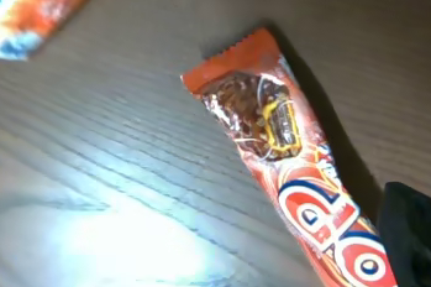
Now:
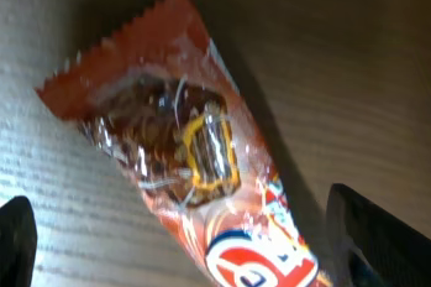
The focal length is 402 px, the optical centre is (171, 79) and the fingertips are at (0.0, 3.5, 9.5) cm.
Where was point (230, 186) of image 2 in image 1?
[295, 149]
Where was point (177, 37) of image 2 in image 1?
[260, 54]
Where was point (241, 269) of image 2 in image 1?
[302, 207]
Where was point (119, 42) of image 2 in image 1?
[226, 56]
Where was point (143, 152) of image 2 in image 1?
[237, 117]
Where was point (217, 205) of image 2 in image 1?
[287, 162]
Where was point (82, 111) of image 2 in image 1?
[203, 91]
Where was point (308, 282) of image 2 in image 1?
[350, 223]
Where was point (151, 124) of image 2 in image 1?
[242, 101]
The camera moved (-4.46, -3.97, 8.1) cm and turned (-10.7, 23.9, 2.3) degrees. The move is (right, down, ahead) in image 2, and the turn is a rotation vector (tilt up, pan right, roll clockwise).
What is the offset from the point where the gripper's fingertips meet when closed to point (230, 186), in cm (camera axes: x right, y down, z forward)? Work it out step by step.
Same point in image 1: (295, 149)
Lens distortion: small
Corrected for the turn = (295, 149) rotated by (10.7, -23.9, -2.3) degrees = (124, 70)
Shift in y = 70 - 186 = -116 px
Pixels from centre = 70 - 79 = -9 px
Depth = (focal length × move down - pixels from centre × move ahead) / shift = (402 × (-3.97) - (-9) × 8.1) / (-116) = (-1595.94 - (-72.9)) / (-116) = -1523.04 / (-116) = 13.1 cm
Right of the camera = (x - centre x) × depth / focal length = (230 - 171) × 13.1 / 402 = 1.9 cm
Down from the camera = (y - centre y) × depth / focal length = (186 - 79) × 13.1 / 402 = 3.5 cm
From the fingertips = (right, down, depth) - fingertips = (1.9, 3.5, 13.1) - (0.0, 3.5, 9.5) = (1.9, 0.0, 3.6) cm
Between the fingers? no
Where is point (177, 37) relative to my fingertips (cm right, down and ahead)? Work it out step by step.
Same point in image 1: (260, 54)
Lens distortion: small
Corrected for the turn = (260, 54) rotated by (10.7, -23.9, -2.3) degrees = (87, -24)
Shift in x = 87 - 177 = -90 px
Pixels from centre = 87 - 171 = -84 px
Depth = (focal length × move right - pixels from centre × move ahead) / shift = (402 × (-4.46) - (-84) × 8.1) / (-90) = (-1792.92 - (-680.4)) / (-90) = -1112.52 / (-90) = 12.4 cm
Right of the camera = (x - centre x) × depth / focal length = (177 - 171) × 12.4 / 402 = 0.2 cm
Down from the camera = (y - centre y) × depth / focal length = (37 - 79) × 12.4 / 402 = -1.3 cm
From the fingertips = (right, down, depth) - fingertips = (0.2, -1.3, 12.4) - (0.0, 3.5, 9.5) = (0.2, -4.8, 2.9) cm
Between the fingers? no
